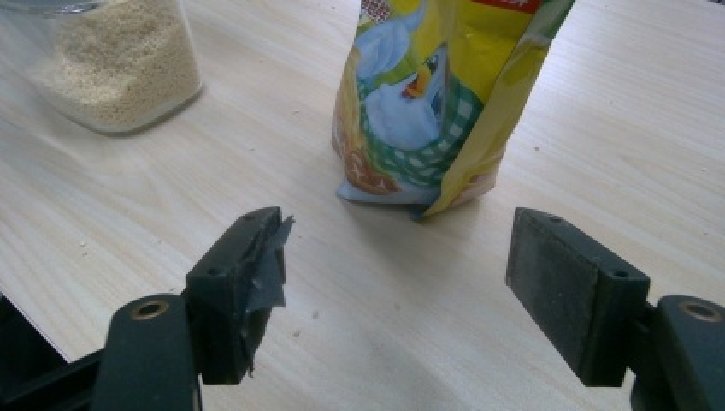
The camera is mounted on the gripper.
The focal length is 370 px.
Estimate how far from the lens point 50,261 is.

15.3 cm

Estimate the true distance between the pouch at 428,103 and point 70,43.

16.9 cm

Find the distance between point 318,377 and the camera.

13.2 cm

